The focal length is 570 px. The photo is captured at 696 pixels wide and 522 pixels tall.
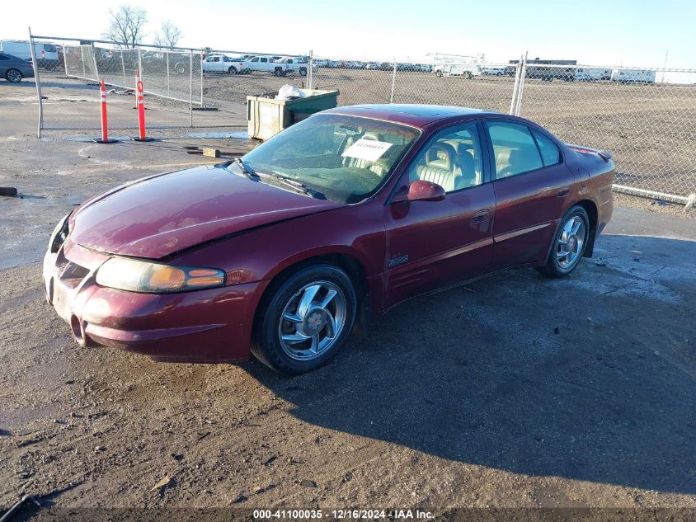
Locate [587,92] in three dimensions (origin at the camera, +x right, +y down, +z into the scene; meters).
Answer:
(15.91, -11.17, 38.14)

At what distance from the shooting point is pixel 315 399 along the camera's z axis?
136 inches

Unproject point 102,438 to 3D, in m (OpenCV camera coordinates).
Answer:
(-1.28, 0.92, 2.99)

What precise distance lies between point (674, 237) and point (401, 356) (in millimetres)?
5390

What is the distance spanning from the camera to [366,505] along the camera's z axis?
8.65 ft

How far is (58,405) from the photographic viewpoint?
10.6 feet

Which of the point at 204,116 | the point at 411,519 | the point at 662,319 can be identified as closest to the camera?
the point at 411,519

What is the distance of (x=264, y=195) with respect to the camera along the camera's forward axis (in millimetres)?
3796

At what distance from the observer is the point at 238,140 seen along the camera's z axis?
46.5 ft

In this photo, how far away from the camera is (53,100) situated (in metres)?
22.1

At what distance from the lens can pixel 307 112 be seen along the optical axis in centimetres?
1243

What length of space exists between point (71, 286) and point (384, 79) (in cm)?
3901

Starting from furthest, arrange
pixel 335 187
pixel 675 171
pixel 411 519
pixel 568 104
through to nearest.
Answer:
pixel 568 104, pixel 675 171, pixel 335 187, pixel 411 519

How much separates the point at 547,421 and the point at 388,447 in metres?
0.99

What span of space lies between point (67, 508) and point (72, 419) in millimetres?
712

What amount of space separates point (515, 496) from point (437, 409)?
0.76m

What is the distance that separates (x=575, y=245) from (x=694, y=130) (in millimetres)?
18208

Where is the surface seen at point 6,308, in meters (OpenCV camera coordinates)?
(-2.62, 0.37, 4.40)

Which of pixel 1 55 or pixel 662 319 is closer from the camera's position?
pixel 662 319

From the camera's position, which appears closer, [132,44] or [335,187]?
[335,187]

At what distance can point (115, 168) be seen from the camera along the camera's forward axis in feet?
32.6

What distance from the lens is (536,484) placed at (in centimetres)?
283

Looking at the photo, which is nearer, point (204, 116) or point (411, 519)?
point (411, 519)
